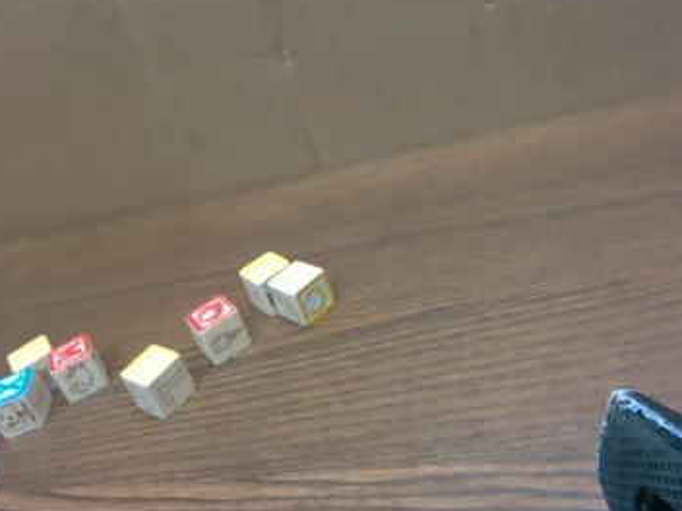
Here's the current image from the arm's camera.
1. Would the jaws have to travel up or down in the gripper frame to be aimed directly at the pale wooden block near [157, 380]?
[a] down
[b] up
a
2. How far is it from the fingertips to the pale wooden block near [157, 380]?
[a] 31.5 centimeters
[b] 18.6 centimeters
a
